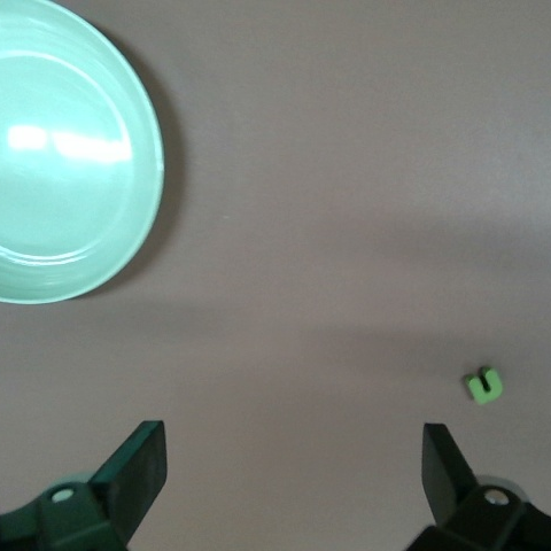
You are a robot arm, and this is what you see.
distance from camera to the round pale mint-green plate at (x=56, y=144) - 308mm
L/R of the round pale mint-green plate at (x=56, y=144) w.r.t. gripper - left
the round pale mint-green plate at (x=56, y=144) up/down offset (gripper frame) - 144mm up
